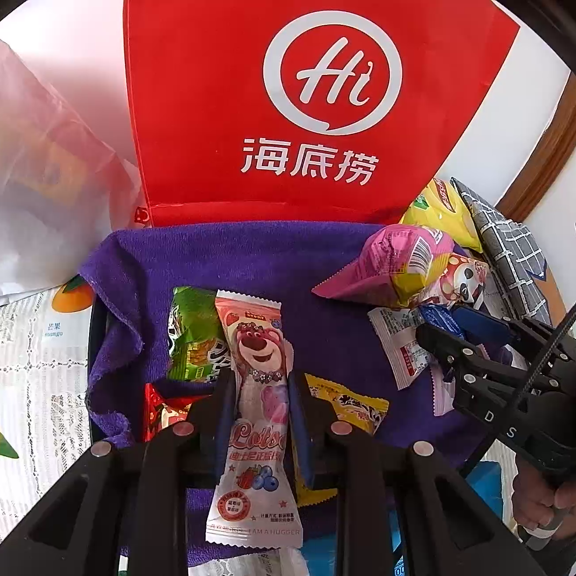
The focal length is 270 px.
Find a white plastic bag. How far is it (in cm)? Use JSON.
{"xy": [35, 220], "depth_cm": 11.8}
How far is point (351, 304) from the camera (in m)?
0.21
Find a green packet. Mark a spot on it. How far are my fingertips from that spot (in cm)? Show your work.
Where the fingertips would meet: at (260, 378), depth ≈ 13.1 cm
Green packet: at (197, 340), depth ≈ 13.1 cm
Forward = object depth - fingertip depth = 13.1 - 13.1 = 0.0 cm
Right of the fingertips ≈ -3.1 cm
Down from the fingertips ≈ -1.9 cm
Distance = sqrt(forward^2 + right^2 + down^2) = sqrt(0.0^2 + (-3.1)^2 + (-1.9)^2) = 3.6 cm
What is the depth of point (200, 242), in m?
0.19
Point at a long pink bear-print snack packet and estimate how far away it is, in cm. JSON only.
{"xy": [254, 508], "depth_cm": 7.6}
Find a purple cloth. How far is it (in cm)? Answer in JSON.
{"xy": [276, 261], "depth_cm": 21.7}
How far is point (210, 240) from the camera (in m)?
0.19
